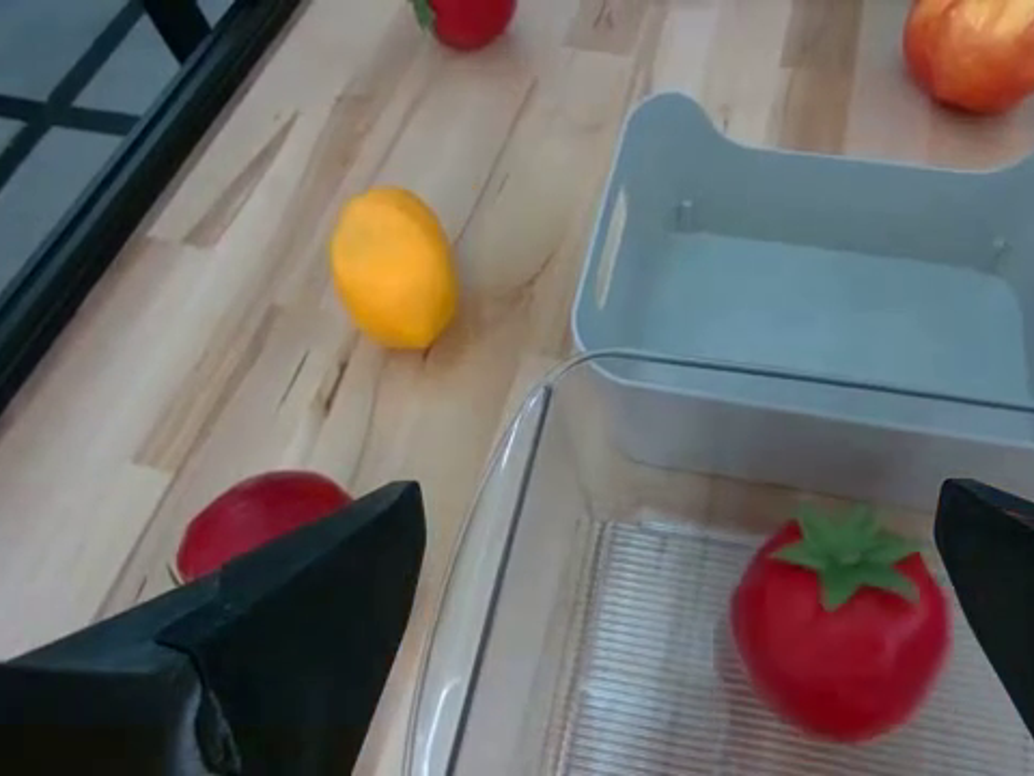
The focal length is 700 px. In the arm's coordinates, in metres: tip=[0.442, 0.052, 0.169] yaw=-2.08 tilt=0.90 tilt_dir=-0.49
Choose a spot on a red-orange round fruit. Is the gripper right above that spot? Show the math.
Red-orange round fruit: pixel (985, 46)
Spot straight below the gripper: (657, 688)
Error right in the image ≈ 0.170 m
Error up in the image ≈ 0.287 m
Image right, in the arm's axes = (cos(yaw), sin(yaw)) = (cos(-2.08), sin(-2.08)) = (-0.487, -0.873)
Image up, in the arm's axes = (-sin(yaw), cos(yaw)) = (0.873, -0.487)
Move = error right × image right + error up × image up = 0.170 × (-0.487, -0.873) + 0.287 × (0.873, -0.487) = (0.168, -0.288) m
Target = tip + move = (0.442, 0.052) + (0.168, -0.288) = (0.610, -0.236) m
Length of the move = √(0.168² + (-0.288)²) = 0.333 m
Lined up (within 0.02 m)? 0.333 ≥ 0.02, so no
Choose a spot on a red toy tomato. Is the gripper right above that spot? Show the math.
Red toy tomato: pixel (836, 606)
Spot straight below the gripper: (657, 688)
Error right in the image ≈ 0.051 m
Error up in the image ≈ 0.013 m
Image right, in the arm's axes = (cos(yaw), sin(yaw)) = (cos(-2.08), sin(-2.08)) = (-0.487, -0.873)
Image up, in the arm's axes = (-sin(yaw), cos(yaw)) = (0.873, -0.487)
Move = error right × image right + error up × image up = 0.051 × (-0.487, -0.873) + 0.013 × (0.873, -0.487) = (-0.013, -0.051) m
Target = tip + move = (0.442, 0.052) + (-0.013, -0.051) = (0.429, 0.001) m
Length of the move = √((-0.013)² + (-0.051)²) = 0.053 m
Lined up (within 0.02 m)? 0.053 ≥ 0.02, so no
